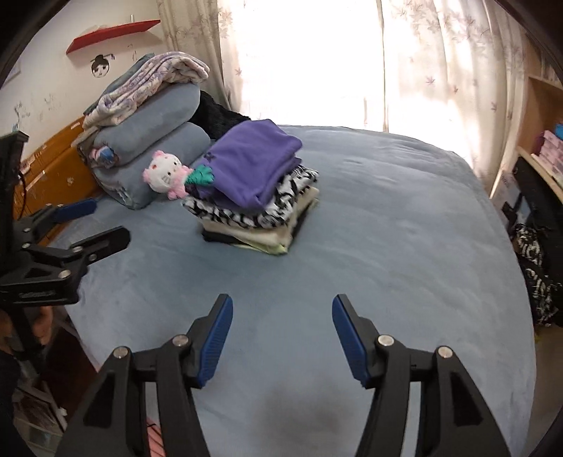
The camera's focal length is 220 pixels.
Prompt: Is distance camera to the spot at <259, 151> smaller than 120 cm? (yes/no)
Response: yes

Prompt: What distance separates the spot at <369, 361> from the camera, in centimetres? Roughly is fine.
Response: approx. 7 cm

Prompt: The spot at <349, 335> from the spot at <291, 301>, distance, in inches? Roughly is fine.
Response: approx. 15 in

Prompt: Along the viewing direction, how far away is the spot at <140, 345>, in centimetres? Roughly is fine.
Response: approx. 39 cm

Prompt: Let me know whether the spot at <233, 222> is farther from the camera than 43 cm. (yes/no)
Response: yes

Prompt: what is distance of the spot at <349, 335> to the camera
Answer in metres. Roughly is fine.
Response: approx. 0.09 m

